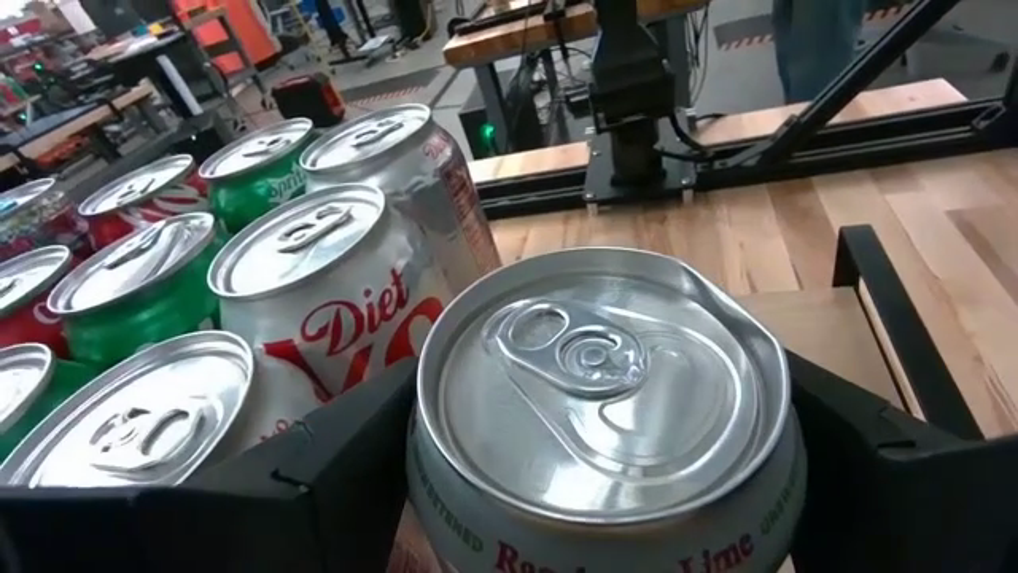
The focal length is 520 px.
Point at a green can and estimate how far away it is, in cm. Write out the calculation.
Position in the image: (252, 172)
Opposite edges: (210, 201), (309, 143)
Size in pixels = √((309 - 210)² + (201 - 143)²) = 115 px
True size ≈ 5.0 cm
Distance from the camera = focal length · true size / size in pixels = 520 · 5.0 / 115 = 22.6 cm
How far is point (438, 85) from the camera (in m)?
4.16
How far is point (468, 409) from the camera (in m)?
0.08
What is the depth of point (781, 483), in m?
0.07
